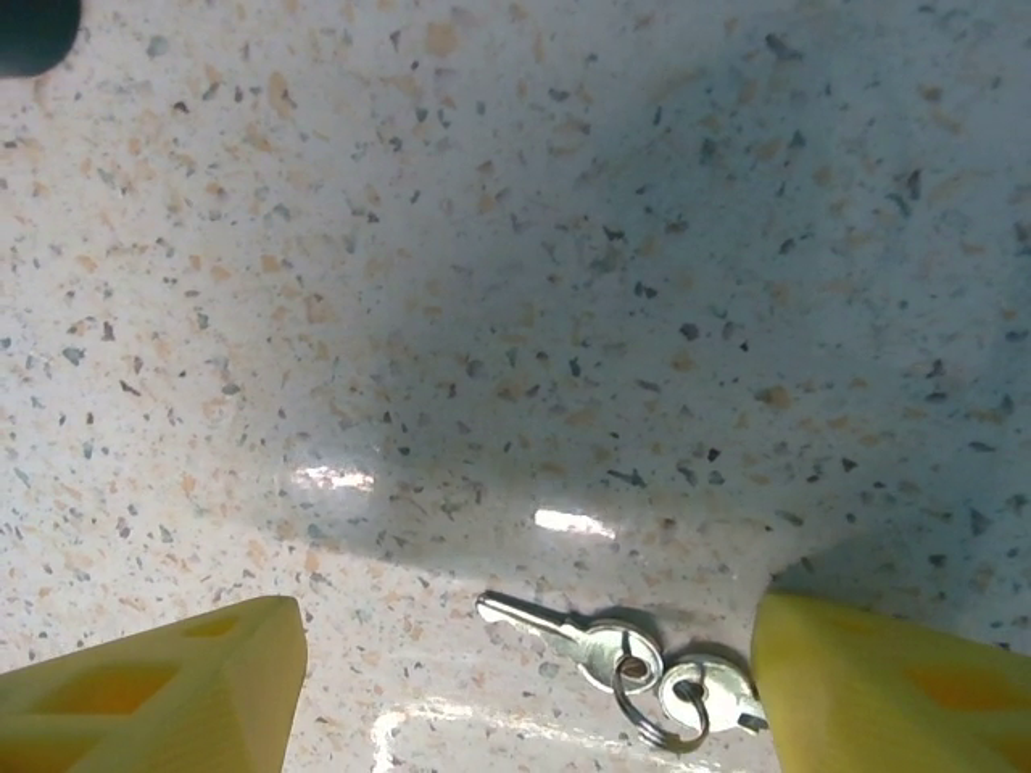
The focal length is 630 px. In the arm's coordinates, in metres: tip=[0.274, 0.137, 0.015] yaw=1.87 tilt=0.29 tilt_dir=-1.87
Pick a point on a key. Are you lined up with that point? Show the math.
Key: pixel (548, 625)
Where the gripper would land: (538, 596)
Error right in the image ≈ 0.001 m
Error up in the image ≈ -0.006 m
Image right, in the arm's axes = (cos(yaw), sin(yaw)) = (cos(1.87), sin(1.87)) = (-0.295, 0.956)
Image up, in the arm's axes = (-sin(yaw), cos(yaw)) = (-0.956, -0.295)
Move = error right * image right + error up * image up = 0.001 * (-0.295, 0.956) + (-0.006) * (-0.956, -0.295) = (0.005, 0.003) m
Goal = tip + move = (0.274, 0.137) + (0.005, 0.003) = (0.279, 0.140) m
Length of the move = sqrt(0.005^2 + 0.003^2) = 0.006 m
Lined up (within 0.02 m)? 0.006 < 0.02, so yes
